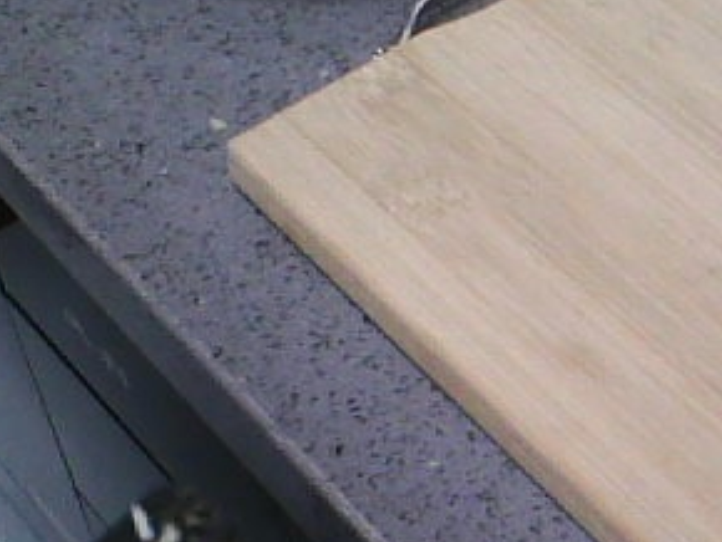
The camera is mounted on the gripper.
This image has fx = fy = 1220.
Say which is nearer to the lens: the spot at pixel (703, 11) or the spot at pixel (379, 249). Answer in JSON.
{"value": "spot at pixel (379, 249)"}
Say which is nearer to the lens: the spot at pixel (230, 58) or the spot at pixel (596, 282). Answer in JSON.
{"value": "spot at pixel (596, 282)"}
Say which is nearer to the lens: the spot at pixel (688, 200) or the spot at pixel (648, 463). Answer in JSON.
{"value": "spot at pixel (648, 463)"}
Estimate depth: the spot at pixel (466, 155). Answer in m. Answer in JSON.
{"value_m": 0.364}
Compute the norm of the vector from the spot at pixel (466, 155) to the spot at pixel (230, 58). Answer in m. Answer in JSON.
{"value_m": 0.094}
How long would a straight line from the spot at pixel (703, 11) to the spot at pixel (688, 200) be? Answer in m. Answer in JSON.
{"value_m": 0.085}
